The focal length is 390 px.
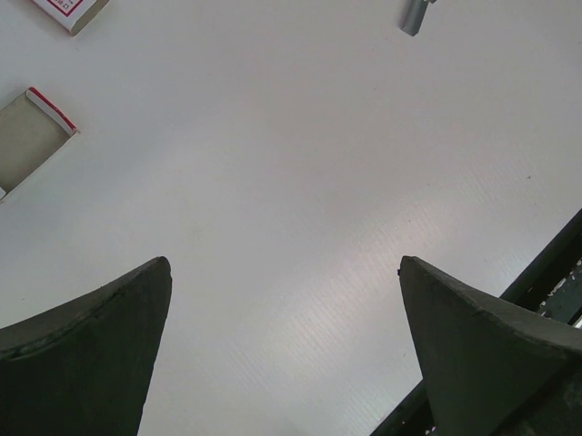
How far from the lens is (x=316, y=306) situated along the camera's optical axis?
0.32 m

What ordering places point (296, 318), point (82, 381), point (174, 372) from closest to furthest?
point (82, 381), point (174, 372), point (296, 318)

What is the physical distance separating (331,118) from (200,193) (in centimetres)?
12.1

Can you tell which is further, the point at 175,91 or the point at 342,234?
the point at 342,234

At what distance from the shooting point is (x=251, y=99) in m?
0.30

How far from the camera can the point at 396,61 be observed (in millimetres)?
336

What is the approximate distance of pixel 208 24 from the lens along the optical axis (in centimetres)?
28.8

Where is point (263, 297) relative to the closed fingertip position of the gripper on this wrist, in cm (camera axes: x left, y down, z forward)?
(1.9, 4.3, 15.3)

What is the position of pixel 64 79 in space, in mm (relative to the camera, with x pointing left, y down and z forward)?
(151, -92, 259)

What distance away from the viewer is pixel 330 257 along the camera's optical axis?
319 millimetres

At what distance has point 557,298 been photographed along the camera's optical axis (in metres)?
0.40

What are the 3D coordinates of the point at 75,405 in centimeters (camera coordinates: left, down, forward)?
(4.6, 4.0, 8.2)

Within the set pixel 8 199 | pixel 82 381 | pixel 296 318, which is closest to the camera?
pixel 82 381

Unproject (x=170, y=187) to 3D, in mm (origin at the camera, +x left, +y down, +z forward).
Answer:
(86, -22, 281)

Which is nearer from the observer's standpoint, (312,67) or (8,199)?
(8,199)

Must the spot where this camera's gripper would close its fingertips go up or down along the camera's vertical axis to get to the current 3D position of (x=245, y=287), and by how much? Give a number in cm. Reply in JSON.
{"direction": "down", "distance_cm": 3.4}

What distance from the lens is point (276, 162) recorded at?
0.30m

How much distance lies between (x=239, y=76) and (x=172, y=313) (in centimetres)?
18.2

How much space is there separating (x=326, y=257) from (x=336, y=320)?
53 mm

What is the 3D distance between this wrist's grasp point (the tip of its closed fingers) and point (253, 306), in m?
0.16

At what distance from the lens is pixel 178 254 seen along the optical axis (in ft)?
0.93

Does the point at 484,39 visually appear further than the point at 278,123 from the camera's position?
Yes

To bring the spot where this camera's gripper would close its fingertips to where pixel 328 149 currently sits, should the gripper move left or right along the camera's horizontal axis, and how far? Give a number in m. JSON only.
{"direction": "right", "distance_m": 0.033}

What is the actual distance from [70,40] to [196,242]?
159 millimetres

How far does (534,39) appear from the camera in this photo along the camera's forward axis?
1.257 feet

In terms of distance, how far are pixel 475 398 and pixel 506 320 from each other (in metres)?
0.02

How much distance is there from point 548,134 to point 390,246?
211 millimetres
